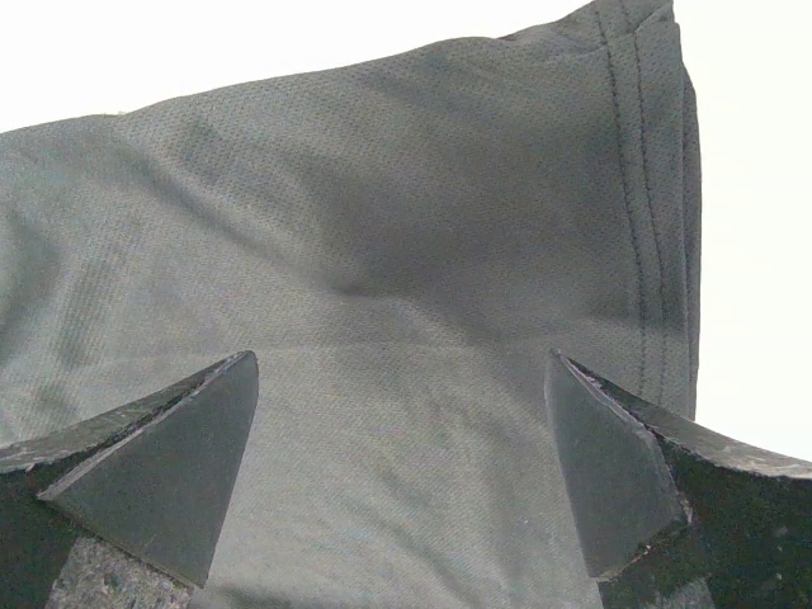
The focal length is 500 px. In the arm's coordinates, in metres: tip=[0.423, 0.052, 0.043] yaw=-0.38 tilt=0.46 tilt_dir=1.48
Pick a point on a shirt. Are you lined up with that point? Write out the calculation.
Shirt: pixel (381, 279)
Where the gripper would land: (414, 318)
Gap right in the picture ≈ -0.012 m
Gap up in the picture ≈ 0.014 m
Picture right, in the arm's axes = (cos(yaw), sin(yaw)) = (cos(-0.38), sin(-0.38)) = (0.929, -0.371)
Picture up, in the arm's axes = (-sin(yaw), cos(yaw)) = (0.371, 0.929)
Move = gap right * picture right + gap up * picture up = -0.012 * (0.929, -0.371) + 0.014 * (0.371, 0.929) = (-0.006, 0.017) m
New position = tip + move = (0.423, 0.052) + (-0.006, 0.017) = (0.417, 0.069) m
Length of the move = sqrt((-0.006)^2 + 0.017^2) = 0.018 m
Lined up (within 0.02 m)? 0.018 < 0.02, so yes
